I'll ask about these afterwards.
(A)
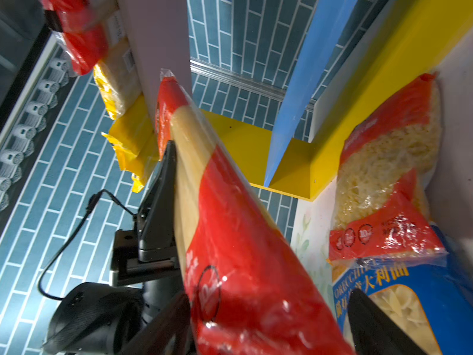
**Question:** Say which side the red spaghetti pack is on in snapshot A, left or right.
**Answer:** Right.

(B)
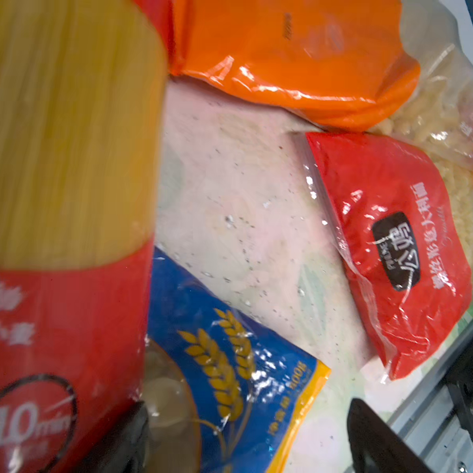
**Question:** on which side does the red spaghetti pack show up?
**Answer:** Right.

